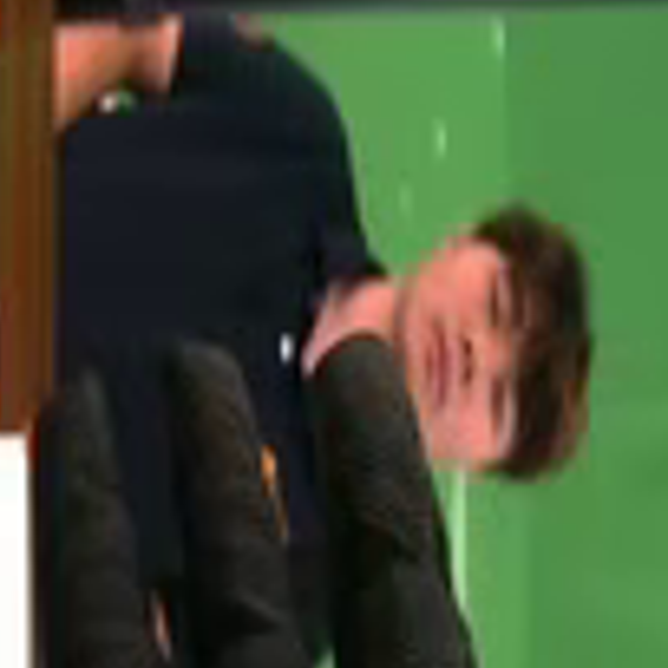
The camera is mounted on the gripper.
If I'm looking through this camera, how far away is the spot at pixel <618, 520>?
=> 5 ft
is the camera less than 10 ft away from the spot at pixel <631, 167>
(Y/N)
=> Y
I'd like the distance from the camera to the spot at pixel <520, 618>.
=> 5 ft
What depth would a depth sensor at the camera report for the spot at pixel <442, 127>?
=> 5 ft
